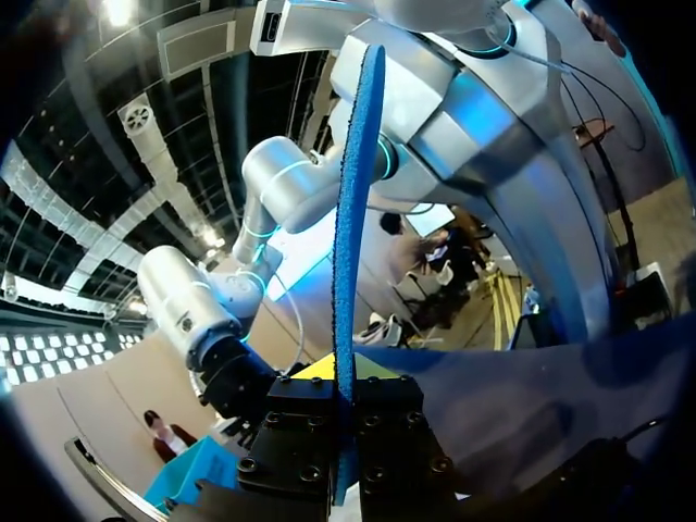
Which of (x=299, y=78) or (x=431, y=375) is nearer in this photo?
(x=431, y=375)

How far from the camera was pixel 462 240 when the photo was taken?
221.6 centimetres

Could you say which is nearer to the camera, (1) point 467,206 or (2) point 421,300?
(1) point 467,206

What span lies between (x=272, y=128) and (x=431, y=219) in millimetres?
4190

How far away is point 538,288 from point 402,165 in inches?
21.11

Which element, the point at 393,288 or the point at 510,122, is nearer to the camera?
the point at 510,122

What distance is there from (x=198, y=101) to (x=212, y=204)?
2995 mm

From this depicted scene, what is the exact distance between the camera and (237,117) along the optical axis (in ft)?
10.89

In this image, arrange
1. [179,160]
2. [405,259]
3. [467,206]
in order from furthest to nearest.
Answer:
[179,160] → [405,259] → [467,206]

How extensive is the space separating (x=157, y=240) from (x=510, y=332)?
253.48 inches

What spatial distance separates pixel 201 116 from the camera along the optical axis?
287.2 cm

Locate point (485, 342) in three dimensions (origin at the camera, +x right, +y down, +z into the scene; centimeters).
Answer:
(97.4, 52.7, 133.3)

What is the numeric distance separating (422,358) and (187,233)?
6.29 meters

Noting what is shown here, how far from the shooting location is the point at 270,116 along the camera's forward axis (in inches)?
157.03

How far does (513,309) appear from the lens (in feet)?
4.38

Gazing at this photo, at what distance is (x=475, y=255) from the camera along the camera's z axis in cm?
219.9

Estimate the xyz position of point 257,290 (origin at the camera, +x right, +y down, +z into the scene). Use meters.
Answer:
(-0.173, 0.047, 0.423)

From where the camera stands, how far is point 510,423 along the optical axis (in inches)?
6.92

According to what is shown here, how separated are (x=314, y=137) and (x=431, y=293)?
5195 mm

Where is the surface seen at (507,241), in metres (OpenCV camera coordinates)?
(0.463, -0.071, 0.542)

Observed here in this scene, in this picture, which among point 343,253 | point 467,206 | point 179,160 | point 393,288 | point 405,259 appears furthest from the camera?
point 179,160

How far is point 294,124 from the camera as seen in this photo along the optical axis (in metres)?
4.69

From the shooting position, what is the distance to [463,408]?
262 mm
